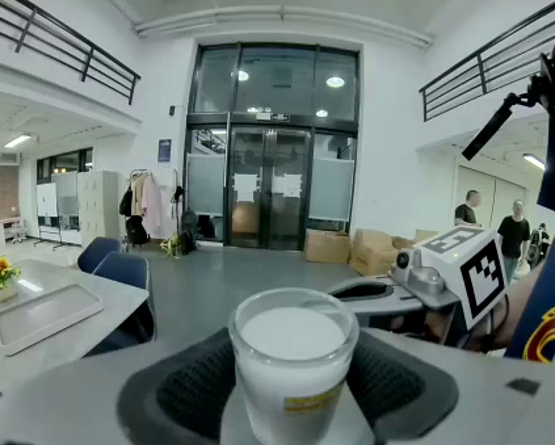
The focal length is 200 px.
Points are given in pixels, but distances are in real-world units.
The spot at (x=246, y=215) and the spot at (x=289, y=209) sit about 0.91 m from each other.
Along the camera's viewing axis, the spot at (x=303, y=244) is 4.11 m out.
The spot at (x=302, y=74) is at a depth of 3.69 m.
